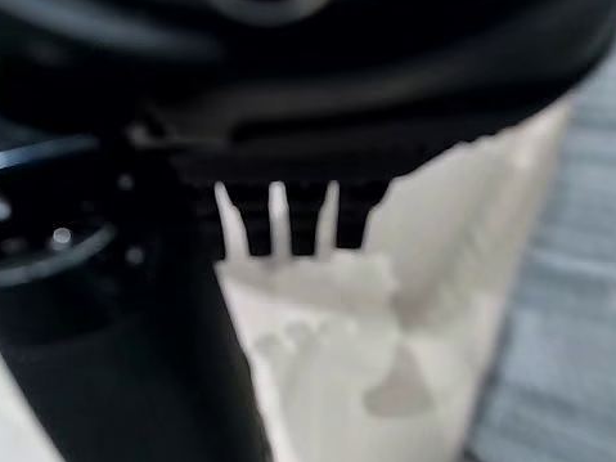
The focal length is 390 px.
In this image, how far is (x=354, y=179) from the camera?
79mm

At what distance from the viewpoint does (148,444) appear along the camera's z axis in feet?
0.249

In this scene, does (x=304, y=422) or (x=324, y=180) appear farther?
(x=304, y=422)

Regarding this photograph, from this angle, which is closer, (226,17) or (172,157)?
(226,17)

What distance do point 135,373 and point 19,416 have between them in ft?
1.102

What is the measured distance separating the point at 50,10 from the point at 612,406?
2.085 feet

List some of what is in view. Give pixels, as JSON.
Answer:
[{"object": "beige sofa", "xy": [403, 321]}]

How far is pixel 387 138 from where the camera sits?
0.065m

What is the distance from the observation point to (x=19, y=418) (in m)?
0.301

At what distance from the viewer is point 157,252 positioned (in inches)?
2.55

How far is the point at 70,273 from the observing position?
0.055 meters

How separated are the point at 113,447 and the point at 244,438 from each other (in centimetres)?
3.0

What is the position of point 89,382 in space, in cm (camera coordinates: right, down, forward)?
(-3.8, 2.6, 6.5)

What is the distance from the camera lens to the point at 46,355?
60 mm

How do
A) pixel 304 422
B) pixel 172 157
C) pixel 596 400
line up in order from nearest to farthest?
1. pixel 172 157
2. pixel 304 422
3. pixel 596 400

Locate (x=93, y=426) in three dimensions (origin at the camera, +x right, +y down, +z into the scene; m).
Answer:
(-0.040, 0.037, 0.070)

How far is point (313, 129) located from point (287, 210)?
7.5 centimetres

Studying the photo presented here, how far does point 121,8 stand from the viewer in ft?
0.142
